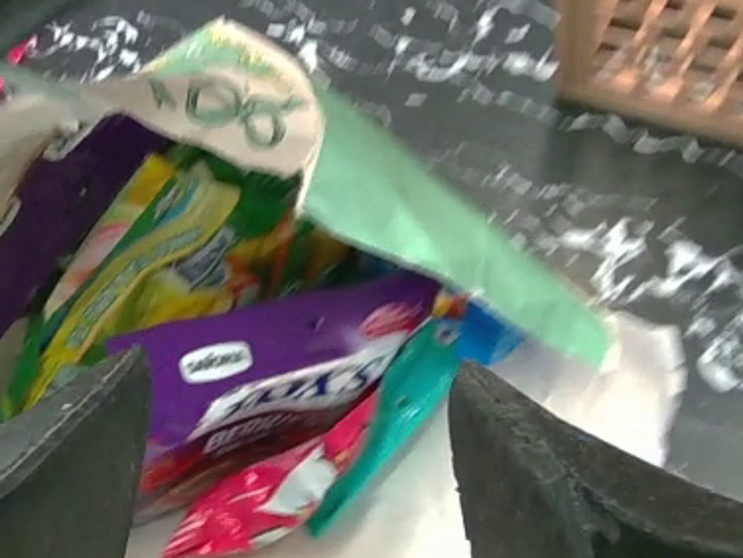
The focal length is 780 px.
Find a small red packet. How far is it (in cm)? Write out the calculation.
Location: (269, 497)
Opposite edges: (255, 464), (293, 528)
Size in the image = √((293 - 255)² + (528 - 464)²) = 74 px
Actual size ≈ 2.5 cm
Depth = focal length · actual size / size in the image = 780 · 2.5 / 74 = 26.4 cm
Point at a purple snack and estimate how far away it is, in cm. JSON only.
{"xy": [79, 172], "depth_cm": 30.6}
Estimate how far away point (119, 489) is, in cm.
13.0
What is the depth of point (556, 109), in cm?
42.4
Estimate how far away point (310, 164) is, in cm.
19.2
